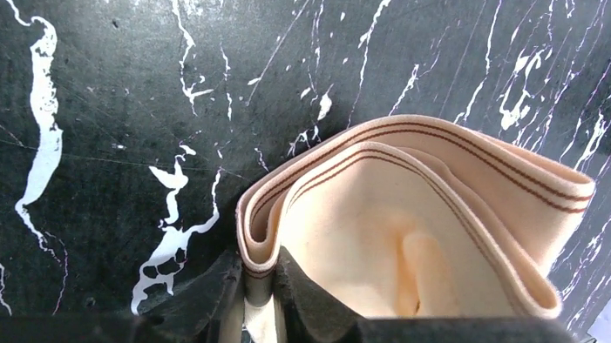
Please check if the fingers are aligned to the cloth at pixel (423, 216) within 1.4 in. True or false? False.
